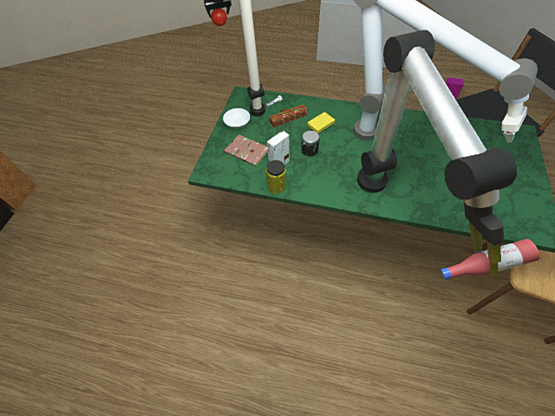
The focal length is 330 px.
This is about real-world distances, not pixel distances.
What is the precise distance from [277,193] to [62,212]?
1.708 meters

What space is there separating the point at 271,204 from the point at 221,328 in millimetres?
856

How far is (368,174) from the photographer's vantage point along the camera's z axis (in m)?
1.305

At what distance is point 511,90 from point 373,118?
520 mm

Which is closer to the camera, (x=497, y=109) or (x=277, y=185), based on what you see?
(x=277, y=185)

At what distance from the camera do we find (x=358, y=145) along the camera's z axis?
60.50 inches

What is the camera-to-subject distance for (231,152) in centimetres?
151.7

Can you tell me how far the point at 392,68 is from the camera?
0.963 meters

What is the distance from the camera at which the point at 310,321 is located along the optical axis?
1.801 meters

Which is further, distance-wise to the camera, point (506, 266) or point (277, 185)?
point (277, 185)

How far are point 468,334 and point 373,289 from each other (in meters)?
0.526

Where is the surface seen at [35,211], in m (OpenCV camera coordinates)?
(-1.670, 0.021, 2.262)

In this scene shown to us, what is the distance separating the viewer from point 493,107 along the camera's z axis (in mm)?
2031

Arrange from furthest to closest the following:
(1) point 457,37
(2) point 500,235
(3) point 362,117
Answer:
1. (3) point 362,117
2. (1) point 457,37
3. (2) point 500,235

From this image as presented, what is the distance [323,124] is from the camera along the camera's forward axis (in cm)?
157.8

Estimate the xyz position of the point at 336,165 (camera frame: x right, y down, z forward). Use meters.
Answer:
(0.267, -0.193, 1.474)

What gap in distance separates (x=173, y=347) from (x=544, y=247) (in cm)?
174.3

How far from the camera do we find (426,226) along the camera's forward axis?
1.301 m

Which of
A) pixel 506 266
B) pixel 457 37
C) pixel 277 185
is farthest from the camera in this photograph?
pixel 277 185

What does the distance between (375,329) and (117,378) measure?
4.476ft

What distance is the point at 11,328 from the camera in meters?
1.825

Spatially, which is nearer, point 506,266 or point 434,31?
point 506,266

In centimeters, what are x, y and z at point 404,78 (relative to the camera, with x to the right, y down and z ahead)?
(38.0, -38.7, 98.1)
